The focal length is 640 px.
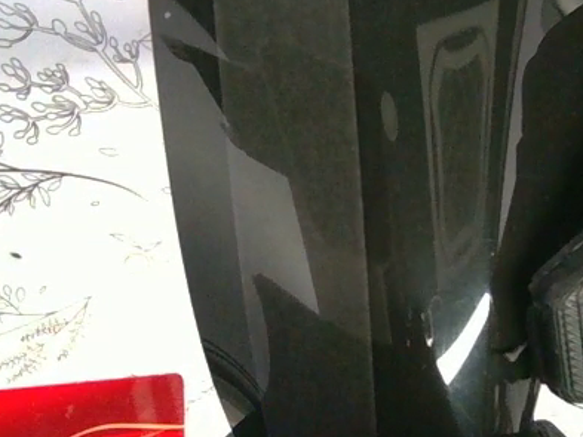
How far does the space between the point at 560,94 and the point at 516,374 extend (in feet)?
0.110

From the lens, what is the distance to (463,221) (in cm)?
6.5

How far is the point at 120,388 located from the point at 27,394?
0.029 meters

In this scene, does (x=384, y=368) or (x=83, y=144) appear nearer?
(x=384, y=368)

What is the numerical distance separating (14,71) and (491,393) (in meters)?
0.214

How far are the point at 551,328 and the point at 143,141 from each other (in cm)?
20.5

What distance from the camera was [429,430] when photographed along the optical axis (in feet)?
0.234

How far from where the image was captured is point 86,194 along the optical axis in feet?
0.786

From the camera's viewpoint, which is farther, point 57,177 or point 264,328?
point 57,177

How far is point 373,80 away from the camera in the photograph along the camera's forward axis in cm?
5.9

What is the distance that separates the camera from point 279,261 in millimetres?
65

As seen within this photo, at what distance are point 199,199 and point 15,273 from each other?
0.593 ft

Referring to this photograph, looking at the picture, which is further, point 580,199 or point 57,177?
point 57,177

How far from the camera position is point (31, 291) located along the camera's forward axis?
0.748 ft

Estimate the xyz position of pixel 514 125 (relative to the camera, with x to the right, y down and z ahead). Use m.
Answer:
(0.023, -0.010, 0.064)

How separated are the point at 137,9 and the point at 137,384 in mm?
140

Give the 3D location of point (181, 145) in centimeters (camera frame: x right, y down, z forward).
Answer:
(-1.0, -0.7, 6.5)

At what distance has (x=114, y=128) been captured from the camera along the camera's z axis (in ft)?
0.811

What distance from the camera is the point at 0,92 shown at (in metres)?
0.234

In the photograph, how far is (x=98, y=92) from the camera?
247 millimetres

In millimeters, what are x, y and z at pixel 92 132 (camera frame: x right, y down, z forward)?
(-70, -31, 244)
